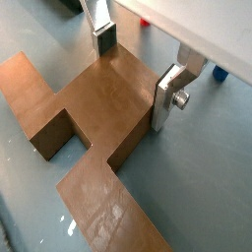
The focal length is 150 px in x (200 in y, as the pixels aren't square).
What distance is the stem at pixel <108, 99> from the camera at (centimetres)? 13.1 centimetres.
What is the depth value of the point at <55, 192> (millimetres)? 124 millimetres.
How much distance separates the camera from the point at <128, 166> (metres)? 0.133 metres.
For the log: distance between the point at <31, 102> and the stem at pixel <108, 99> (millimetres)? 65 millimetres.
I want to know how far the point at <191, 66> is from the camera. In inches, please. 3.7 inches.
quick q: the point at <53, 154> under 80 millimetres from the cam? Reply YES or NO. NO.
